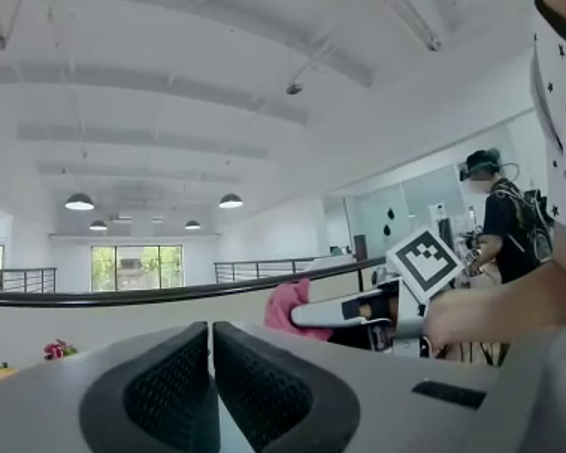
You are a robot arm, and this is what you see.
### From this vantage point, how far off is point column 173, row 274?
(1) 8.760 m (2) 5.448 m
2

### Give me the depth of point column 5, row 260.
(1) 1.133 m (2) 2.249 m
2

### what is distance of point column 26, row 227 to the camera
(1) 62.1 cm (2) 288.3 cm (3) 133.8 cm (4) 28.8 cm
2

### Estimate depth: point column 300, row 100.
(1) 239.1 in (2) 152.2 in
2

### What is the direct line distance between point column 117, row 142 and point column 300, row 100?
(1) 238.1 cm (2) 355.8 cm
2

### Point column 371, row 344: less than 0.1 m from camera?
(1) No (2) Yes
1

